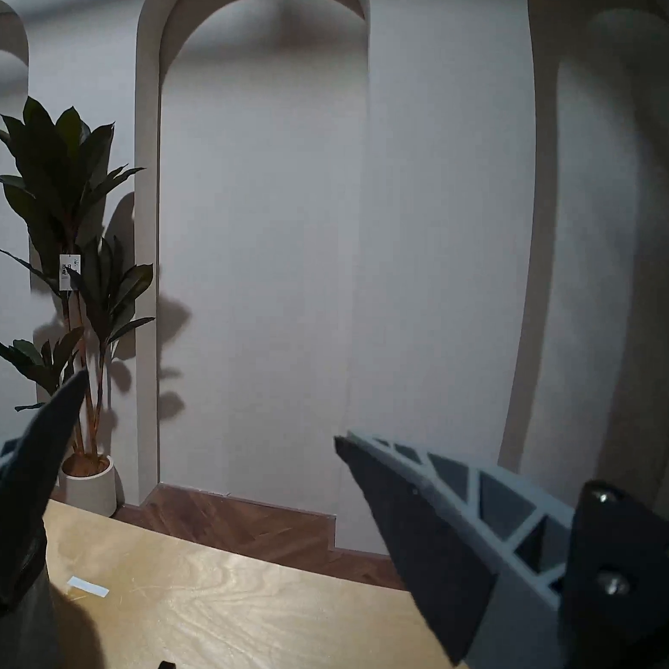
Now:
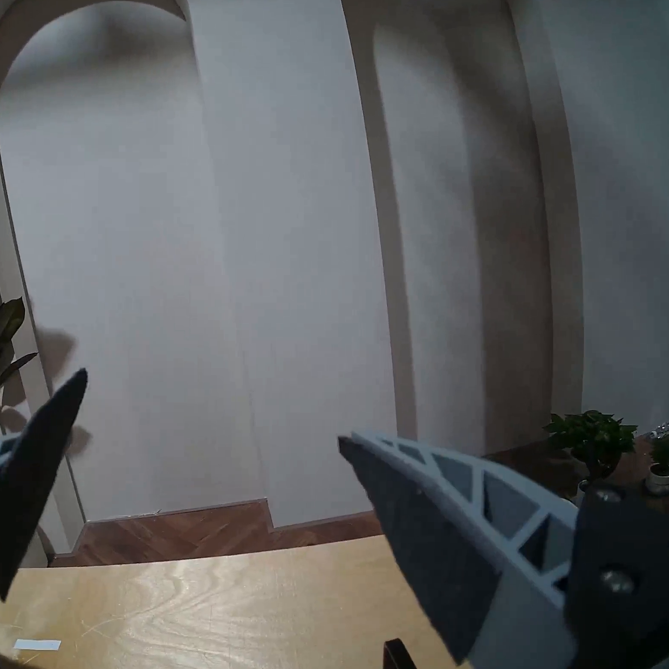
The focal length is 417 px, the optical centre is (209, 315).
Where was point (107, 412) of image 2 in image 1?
[205, 388]
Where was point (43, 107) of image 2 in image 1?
[208, 87]
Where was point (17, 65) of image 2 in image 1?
[191, 41]
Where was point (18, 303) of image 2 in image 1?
[148, 269]
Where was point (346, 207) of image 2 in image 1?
[498, 243]
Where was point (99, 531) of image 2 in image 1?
[169, 494]
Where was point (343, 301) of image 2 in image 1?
[471, 341]
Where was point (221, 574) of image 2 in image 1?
[268, 580]
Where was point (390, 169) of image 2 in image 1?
[554, 211]
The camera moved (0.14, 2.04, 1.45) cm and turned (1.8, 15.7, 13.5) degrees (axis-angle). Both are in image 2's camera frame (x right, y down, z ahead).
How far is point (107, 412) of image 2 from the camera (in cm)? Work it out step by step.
Match in image 1: (205, 388)
Lens distortion: small
Corrected for the turn = (205, 388) rotated by (-1.8, -15.7, -13.5) degrees = (108, 417)
Parallax in y = 417 − 412 = 5 px, too small to triangulate
Depth ≈ 166.4 cm
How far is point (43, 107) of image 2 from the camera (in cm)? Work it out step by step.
Match in image 1: (208, 87)
Lens distortion: too large to triangulate
Depth ≈ 147.5 cm
